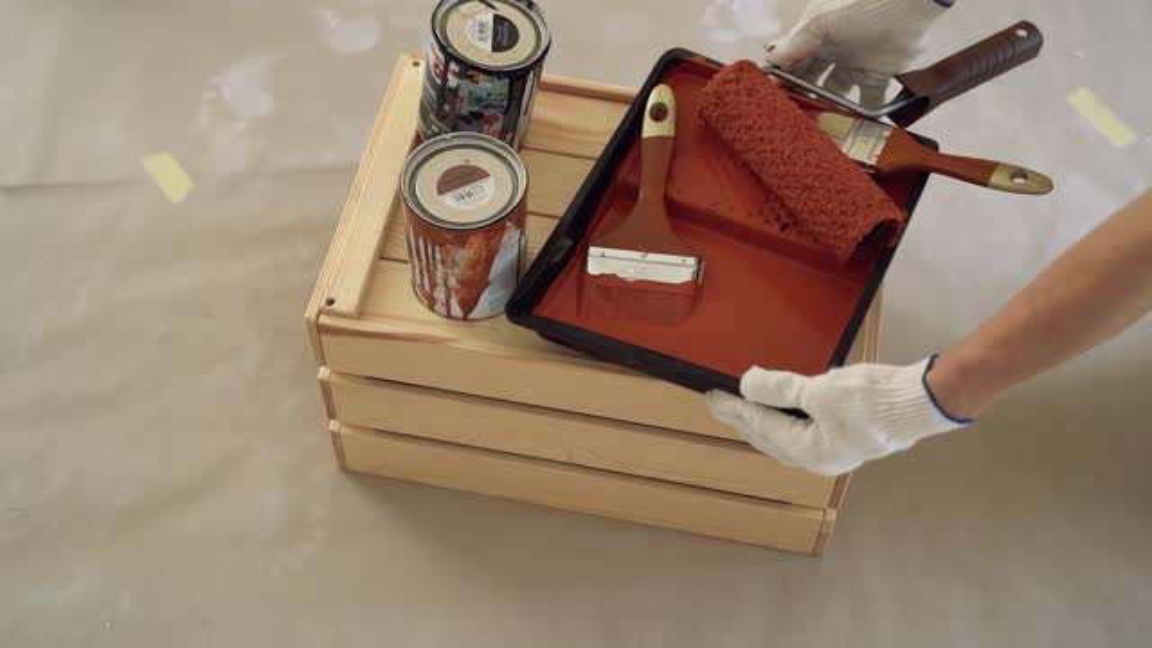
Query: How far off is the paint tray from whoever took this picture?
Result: 1.43 meters
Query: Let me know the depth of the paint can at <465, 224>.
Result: 1.31 meters
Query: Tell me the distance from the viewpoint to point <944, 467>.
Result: 1.66 meters
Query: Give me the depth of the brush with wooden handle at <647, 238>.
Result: 1.40 meters
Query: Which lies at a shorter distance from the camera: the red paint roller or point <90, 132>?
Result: The red paint roller
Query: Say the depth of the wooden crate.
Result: 1.41 meters
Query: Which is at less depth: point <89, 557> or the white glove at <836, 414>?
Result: The white glove at <836, 414>
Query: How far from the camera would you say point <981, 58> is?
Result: 1.46 meters
